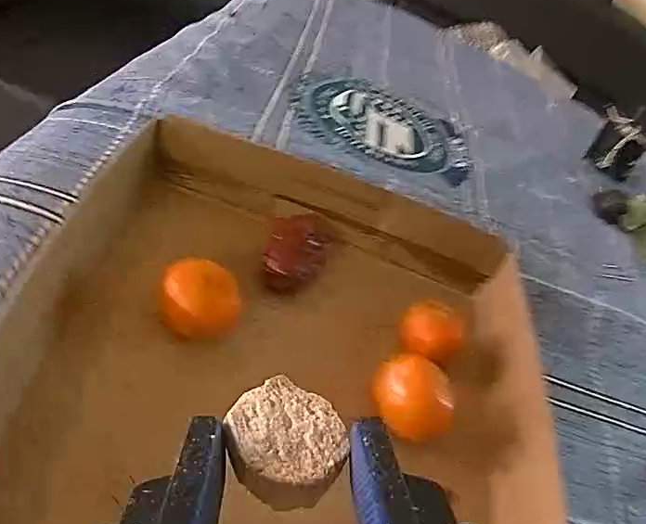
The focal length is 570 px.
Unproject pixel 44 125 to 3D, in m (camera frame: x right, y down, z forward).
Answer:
(-0.158, -0.080, 0.293)

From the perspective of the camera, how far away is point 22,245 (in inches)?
8.70

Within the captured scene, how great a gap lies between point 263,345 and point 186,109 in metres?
0.169

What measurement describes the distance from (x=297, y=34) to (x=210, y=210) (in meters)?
0.291

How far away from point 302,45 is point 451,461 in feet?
1.286

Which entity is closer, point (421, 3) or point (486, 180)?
point (486, 180)

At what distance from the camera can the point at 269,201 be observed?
0.970ft

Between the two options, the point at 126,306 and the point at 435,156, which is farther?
the point at 435,156

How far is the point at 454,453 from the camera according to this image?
0.235 metres

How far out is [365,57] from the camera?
53.1 centimetres

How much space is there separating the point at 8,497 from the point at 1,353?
4.8 cm

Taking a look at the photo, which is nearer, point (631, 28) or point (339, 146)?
point (339, 146)

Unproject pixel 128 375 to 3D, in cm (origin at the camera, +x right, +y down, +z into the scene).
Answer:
(-7.3, 4.3, 20.4)

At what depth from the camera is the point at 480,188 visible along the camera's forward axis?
0.428 metres

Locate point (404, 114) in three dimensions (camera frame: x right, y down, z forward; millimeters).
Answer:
(69, -124, 469)

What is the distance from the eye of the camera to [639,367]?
340mm

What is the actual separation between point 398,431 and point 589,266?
0.890 feet

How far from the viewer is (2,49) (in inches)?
38.71

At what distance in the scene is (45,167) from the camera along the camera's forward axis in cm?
26.3

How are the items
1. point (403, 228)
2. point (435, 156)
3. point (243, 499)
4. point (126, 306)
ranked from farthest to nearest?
1. point (435, 156)
2. point (403, 228)
3. point (126, 306)
4. point (243, 499)

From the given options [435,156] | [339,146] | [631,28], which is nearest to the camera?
[339,146]

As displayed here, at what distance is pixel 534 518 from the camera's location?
19.8 cm

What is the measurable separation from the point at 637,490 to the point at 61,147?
1.197 feet
